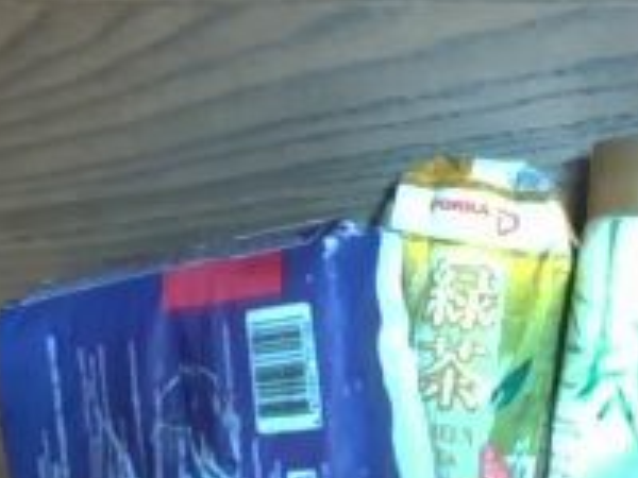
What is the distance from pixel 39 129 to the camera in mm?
373

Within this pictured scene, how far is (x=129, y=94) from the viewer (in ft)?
1.224

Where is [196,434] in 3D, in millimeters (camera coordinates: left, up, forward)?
(33, -53, 284)

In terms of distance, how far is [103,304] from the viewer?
11.92 inches

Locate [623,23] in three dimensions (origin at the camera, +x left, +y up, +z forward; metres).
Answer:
(-0.109, 0.078, 0.371)

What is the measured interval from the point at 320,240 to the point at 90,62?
14.1cm

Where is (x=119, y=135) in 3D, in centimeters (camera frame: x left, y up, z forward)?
(7.2, 3.8, 37.2)

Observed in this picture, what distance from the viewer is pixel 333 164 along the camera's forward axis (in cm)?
36.9

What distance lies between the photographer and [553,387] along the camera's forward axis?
0.337 m

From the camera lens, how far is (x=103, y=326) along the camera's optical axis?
0.300m

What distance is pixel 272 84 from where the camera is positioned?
0.372 metres

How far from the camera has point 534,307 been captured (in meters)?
0.324

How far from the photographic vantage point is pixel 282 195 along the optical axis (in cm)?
36.9

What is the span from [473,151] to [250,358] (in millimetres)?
131

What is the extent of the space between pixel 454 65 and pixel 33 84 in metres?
0.153

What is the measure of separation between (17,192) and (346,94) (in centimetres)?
12.4
